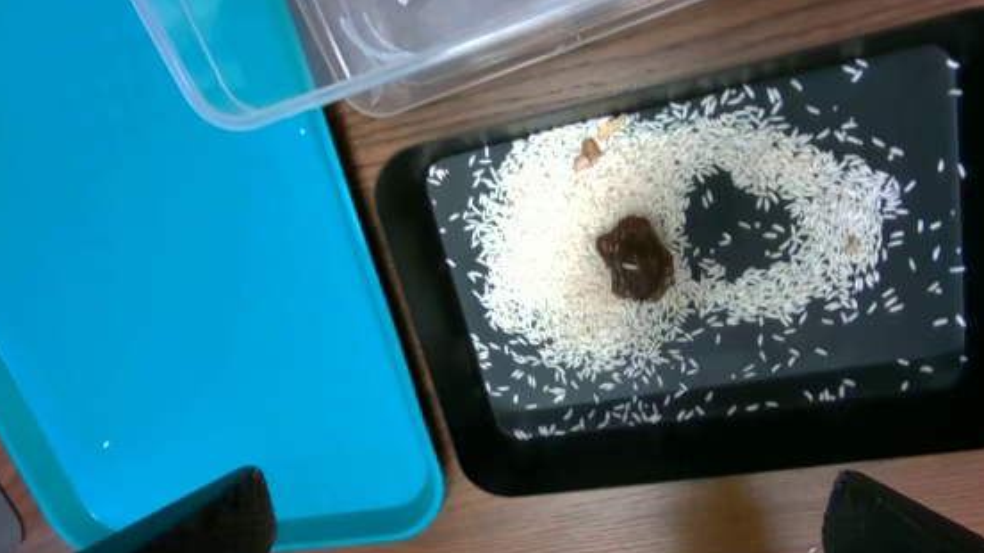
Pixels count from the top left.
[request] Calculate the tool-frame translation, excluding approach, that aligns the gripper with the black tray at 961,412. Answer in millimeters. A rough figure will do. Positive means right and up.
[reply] (+205, -103)
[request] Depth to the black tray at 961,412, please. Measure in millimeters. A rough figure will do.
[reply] 284
